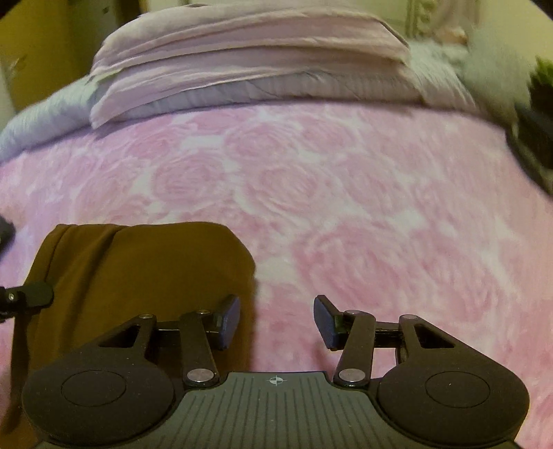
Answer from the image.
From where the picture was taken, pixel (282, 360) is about 17.0 centimeters away.
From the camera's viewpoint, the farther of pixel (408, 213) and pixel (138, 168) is pixel (138, 168).
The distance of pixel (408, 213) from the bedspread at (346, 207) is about 7.9 centimeters.
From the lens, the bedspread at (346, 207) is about 28.7 centimeters away.
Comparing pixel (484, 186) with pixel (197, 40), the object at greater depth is pixel (197, 40).
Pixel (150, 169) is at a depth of 35.3 centimeters.
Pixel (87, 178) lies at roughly 35.7 centimeters from the camera.
